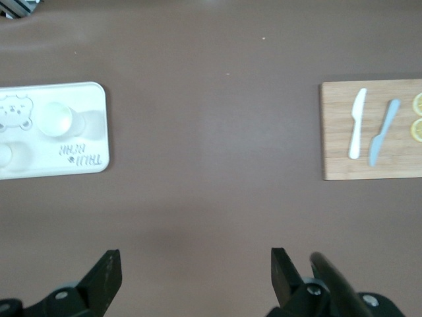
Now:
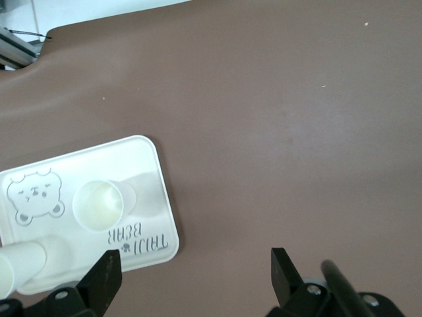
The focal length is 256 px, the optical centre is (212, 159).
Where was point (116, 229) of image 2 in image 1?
[66, 145]
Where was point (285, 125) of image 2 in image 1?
[196, 95]
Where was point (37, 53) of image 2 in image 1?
[32, 10]
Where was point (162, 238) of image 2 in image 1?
[98, 157]
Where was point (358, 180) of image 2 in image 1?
[238, 141]
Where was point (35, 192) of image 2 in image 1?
[12, 109]
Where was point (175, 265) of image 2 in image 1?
[103, 177]
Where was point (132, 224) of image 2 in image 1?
[78, 144]
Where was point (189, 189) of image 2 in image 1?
[123, 126]
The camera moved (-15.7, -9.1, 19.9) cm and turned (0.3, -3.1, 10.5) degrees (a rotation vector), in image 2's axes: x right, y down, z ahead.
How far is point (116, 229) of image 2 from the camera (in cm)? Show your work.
In image 1: (66, 145)
Lens distortion: small
Corrected for the turn = (66, 145) rotated by (-0.3, 3.1, -10.5) degrees = (84, 172)
Parallax in y = 172 - 229 = -57 px
Pixels from centre = 172 - 159 = 13 px
Depth = (focal length * move down - pixels from centre * move ahead) / parallax = (256 * (-9.1) - 13 * 19.9) / (-57) = (-2329.6 - 258.7) / (-57) = -2588.3 / (-57) = 45.4 cm
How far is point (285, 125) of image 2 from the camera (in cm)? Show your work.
In image 1: (196, 95)
Lens distortion: small
Corrected for the turn = (196, 95) rotated by (-0.3, 3.1, -10.5) degrees = (199, 99)
Parallax in x = 199 - 285 = -86 px
Pixels from centre = 199 - 212 = -13 px
Depth = (focal length * move right - pixels from centre * move ahead) / parallax = (256 * (-15.7) - (-13) * 19.9) / (-86) = (-4019.2 - (-258.7)) / (-86) = -3760.5 / (-86) = 43.7 cm
